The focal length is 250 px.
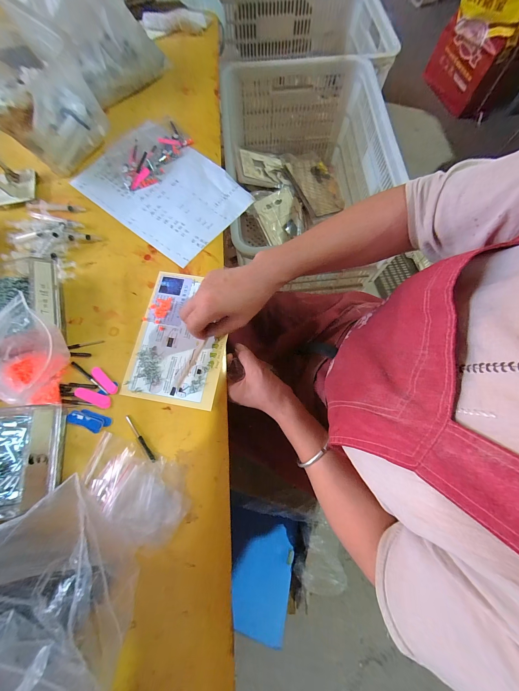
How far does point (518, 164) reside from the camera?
225 millimetres

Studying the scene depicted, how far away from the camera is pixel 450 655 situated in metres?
0.187

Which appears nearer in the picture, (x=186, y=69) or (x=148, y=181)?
(x=148, y=181)

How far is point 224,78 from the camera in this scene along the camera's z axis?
71.5 cm

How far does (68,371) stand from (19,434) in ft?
0.320

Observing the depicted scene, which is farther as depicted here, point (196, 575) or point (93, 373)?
point (93, 373)

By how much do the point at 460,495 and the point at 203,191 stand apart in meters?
0.547

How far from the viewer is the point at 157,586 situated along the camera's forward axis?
0.304 m

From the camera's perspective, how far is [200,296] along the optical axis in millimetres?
321

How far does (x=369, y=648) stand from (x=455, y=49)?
2.850m

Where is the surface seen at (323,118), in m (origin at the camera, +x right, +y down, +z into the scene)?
(0.219, -0.774, 0.867)

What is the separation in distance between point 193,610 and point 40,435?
0.275 meters

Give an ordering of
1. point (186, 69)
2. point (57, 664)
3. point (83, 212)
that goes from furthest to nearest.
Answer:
1. point (186, 69)
2. point (83, 212)
3. point (57, 664)

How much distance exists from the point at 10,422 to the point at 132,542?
0.232m

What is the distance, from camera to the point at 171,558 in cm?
31.4

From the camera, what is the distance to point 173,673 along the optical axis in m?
0.285

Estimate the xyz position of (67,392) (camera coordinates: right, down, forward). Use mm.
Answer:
(-278, 68, 369)

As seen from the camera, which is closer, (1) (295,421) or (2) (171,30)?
(1) (295,421)

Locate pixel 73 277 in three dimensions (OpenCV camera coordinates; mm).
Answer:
(-308, -113, 422)

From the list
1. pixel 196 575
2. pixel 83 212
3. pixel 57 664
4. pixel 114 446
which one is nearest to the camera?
pixel 57 664

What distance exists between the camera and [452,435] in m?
0.185

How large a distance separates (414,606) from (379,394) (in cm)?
17.7

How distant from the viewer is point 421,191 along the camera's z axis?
0.297 m
